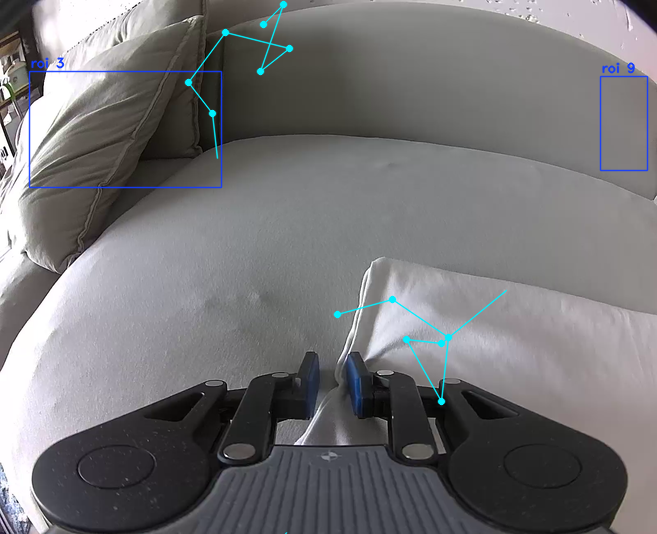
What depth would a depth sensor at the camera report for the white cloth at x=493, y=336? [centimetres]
15.4

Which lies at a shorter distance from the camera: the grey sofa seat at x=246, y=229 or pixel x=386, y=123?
grey sofa seat at x=246, y=229

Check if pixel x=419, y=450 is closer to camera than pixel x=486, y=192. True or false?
True.

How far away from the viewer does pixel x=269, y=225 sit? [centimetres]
28.4

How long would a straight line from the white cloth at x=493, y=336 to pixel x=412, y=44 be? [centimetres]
46.9

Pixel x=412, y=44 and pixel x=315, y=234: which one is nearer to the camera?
pixel x=315, y=234

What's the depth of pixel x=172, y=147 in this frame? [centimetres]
49.9

